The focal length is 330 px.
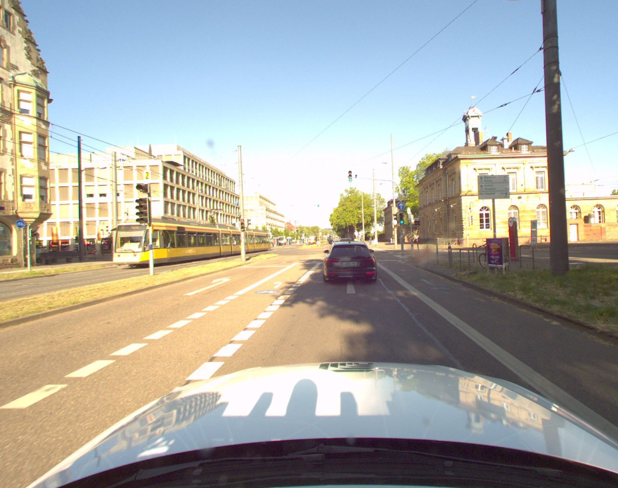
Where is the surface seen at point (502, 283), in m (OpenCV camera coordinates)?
(5.07, 1.03, 8.15)

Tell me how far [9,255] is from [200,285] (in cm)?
2662

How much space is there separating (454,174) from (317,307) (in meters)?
37.2

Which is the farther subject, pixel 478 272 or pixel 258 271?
pixel 258 271

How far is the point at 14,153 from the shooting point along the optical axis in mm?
29544

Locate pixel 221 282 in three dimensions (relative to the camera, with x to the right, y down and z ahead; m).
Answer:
(-3.09, 1.38, 12.49)

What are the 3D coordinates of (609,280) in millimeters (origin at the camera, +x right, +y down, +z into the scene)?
(7706, 927, 7723)

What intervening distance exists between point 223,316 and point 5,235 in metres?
32.1

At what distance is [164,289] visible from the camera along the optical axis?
11288 mm

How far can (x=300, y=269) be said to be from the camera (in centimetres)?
1670

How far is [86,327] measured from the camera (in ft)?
21.0

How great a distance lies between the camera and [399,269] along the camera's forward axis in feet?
50.2

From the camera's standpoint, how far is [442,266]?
47.1ft

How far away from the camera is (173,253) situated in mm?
25049

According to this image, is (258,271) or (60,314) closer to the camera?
(60,314)

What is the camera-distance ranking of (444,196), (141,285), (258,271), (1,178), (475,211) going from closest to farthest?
(141,285), (258,271), (1,178), (475,211), (444,196)

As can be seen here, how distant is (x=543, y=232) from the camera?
117ft

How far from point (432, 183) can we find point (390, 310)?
144 feet

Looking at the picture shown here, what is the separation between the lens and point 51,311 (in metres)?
7.60

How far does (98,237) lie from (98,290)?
69.3 meters

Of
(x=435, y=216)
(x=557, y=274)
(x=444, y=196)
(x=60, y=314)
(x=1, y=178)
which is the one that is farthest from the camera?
(x=435, y=216)

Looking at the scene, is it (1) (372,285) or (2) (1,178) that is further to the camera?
(2) (1,178)

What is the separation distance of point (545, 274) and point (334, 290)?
6268 mm
